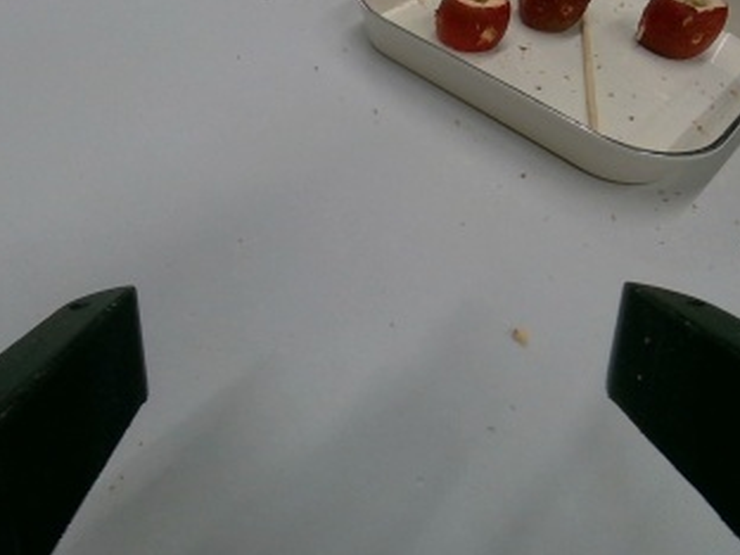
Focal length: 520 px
the spot at column 689, row 67 distance from lens - 23.0 cm
camera range to the spot at column 444, row 387 - 13.1 cm
depth of the spot at column 219, row 58 - 20.3 cm
